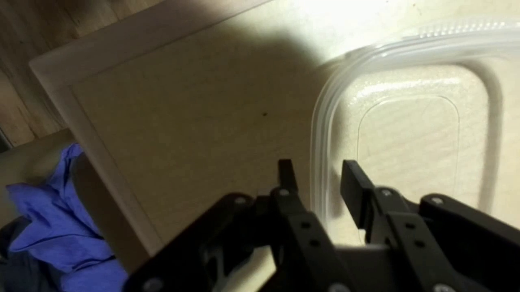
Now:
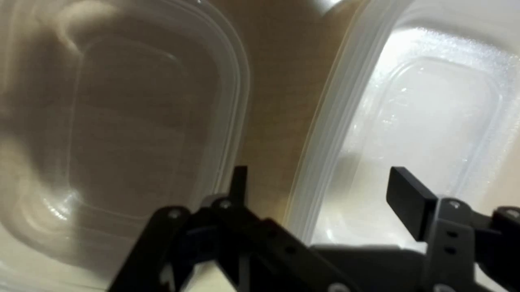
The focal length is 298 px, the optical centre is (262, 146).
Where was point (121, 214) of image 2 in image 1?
hidden
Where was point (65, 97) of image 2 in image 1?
hidden
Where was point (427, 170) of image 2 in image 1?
out of view
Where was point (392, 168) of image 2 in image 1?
on the gripper
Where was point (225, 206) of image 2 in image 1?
on the gripper
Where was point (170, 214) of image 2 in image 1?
on the gripper
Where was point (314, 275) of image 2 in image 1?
on the gripper
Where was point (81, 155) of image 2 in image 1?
hidden
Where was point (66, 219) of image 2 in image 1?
hidden
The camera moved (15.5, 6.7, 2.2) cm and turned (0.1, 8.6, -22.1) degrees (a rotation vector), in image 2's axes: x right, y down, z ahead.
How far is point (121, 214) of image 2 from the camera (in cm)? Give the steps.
Same point in image 1: hidden, so can't triangulate
Estimated depth ≈ 23.4 cm
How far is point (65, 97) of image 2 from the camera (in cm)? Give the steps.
Same point in image 1: hidden, so can't triangulate
Estimated depth ≈ 20.4 cm
